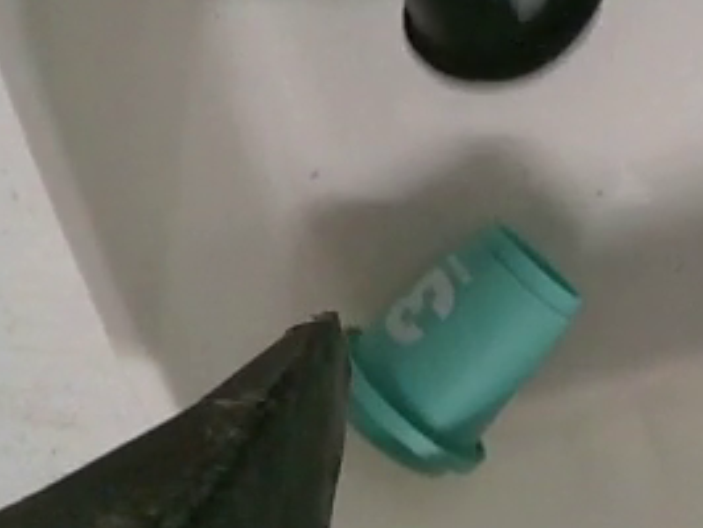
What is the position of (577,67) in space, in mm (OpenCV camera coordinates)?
(43, -38, 192)

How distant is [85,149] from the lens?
14.9cm

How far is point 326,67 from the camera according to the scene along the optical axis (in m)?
0.20

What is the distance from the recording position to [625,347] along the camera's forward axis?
21.2 cm

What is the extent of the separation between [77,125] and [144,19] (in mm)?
42

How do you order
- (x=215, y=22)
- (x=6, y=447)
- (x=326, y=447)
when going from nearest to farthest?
(x=326, y=447) → (x=215, y=22) → (x=6, y=447)

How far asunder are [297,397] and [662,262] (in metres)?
0.11

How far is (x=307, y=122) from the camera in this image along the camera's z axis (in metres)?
0.20

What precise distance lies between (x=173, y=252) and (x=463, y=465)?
67 millimetres

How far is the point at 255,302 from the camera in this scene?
0.690 feet

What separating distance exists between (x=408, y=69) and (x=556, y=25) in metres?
0.04

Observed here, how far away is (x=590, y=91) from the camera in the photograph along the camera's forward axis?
19.3 cm

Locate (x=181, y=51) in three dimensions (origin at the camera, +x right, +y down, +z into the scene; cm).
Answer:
(-3.2, -4.1, 19.9)

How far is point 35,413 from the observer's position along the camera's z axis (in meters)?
0.24

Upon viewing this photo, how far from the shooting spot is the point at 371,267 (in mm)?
212

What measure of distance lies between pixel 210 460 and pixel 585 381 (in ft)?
0.45

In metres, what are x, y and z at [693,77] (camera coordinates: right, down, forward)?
(0.065, -0.035, 0.189)

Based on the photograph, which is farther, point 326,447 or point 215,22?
point 215,22

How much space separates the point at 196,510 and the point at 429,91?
0.13 meters

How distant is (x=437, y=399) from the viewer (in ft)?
0.63

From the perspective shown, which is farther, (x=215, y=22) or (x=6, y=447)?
(x=6, y=447)

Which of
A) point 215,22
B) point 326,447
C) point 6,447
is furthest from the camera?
point 6,447
